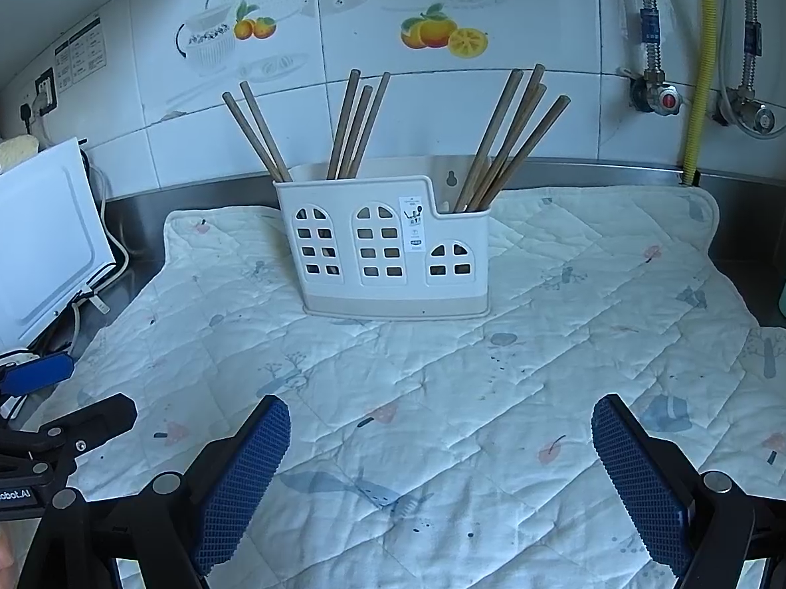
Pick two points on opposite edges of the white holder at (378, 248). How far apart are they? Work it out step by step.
Actual span ≈ 15.6 cm
Edge pixels: (380, 158), (386, 318)
Span in the image = √((386 - 380)² + (318 - 158)²) = 160 px
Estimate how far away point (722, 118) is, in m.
0.39
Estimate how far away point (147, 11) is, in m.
0.39
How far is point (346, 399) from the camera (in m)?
0.31
